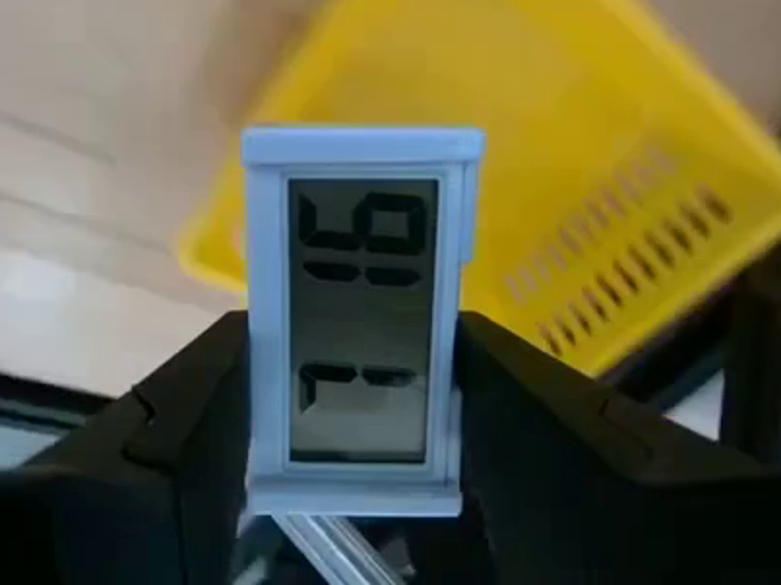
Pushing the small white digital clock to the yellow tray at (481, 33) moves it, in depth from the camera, farther
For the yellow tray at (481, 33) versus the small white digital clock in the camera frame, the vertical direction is up.
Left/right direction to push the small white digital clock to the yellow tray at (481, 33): right.
